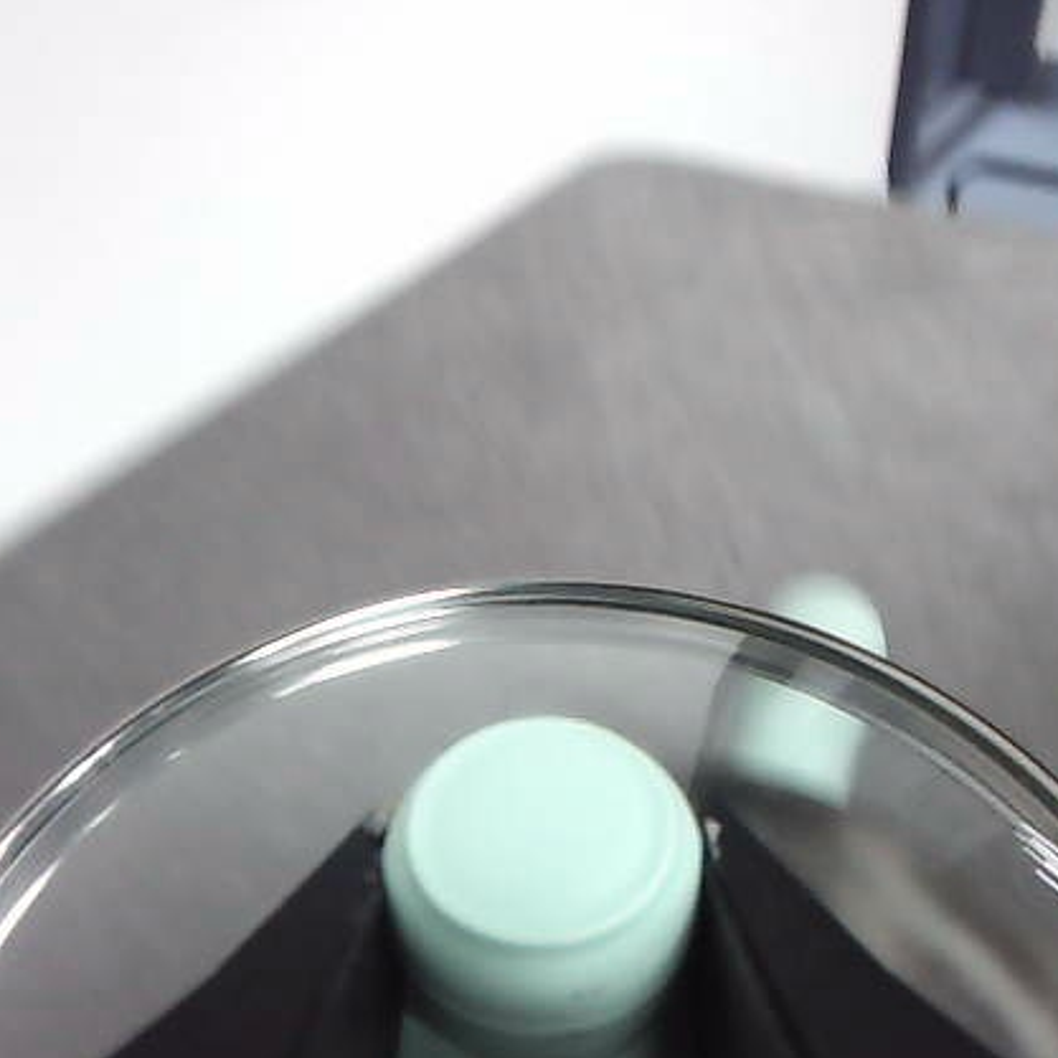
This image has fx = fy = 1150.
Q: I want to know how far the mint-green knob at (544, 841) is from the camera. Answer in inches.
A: 4.1 in
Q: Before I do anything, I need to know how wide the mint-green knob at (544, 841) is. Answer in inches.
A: 1.1 in
